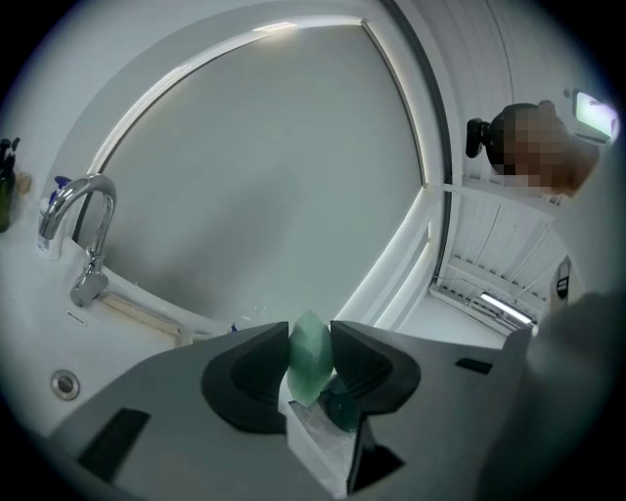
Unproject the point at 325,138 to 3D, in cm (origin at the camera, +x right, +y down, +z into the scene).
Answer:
(6.2, -48.8, 55.3)

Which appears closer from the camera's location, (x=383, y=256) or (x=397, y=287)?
(x=383, y=256)

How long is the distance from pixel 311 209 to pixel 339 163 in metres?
0.27

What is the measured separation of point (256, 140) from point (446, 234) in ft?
8.52

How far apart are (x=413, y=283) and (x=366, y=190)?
64.61 inches

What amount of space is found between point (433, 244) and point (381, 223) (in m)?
1.55

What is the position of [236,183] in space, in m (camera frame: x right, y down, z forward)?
(-0.251, -0.225, 0.441)

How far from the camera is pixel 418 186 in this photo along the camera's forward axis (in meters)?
1.25

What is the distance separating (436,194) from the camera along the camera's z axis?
1226 millimetres

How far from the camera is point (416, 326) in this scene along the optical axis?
2.68 metres

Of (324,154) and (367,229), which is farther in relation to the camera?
(367,229)

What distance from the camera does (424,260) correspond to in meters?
1.84

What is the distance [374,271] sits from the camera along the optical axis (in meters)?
1.16

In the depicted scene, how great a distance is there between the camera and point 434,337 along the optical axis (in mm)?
2362

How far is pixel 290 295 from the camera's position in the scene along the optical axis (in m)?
0.77

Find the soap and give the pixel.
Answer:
(310,356)

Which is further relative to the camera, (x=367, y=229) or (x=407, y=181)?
(x=407, y=181)

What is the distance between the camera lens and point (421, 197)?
1279 millimetres
